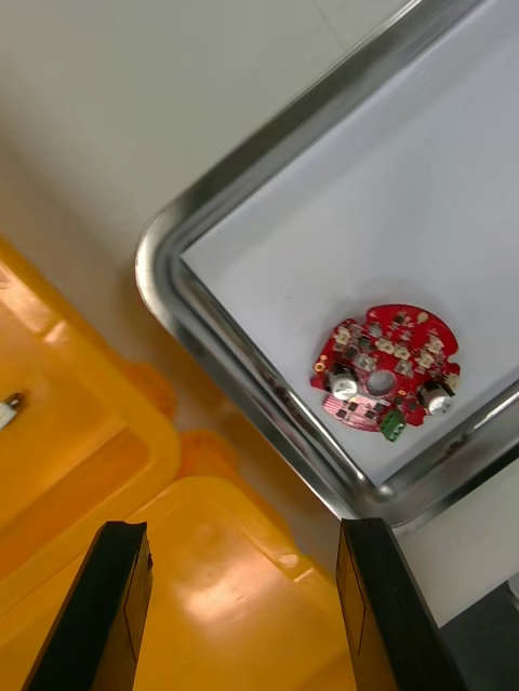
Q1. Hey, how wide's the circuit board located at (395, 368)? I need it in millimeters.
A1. 86 millimeters.

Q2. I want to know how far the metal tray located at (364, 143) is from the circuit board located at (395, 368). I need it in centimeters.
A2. 13.5 centimeters.

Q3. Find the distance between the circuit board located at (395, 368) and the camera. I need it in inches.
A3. 10.5 inches.

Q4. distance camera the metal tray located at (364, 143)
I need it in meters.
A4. 0.239 meters.

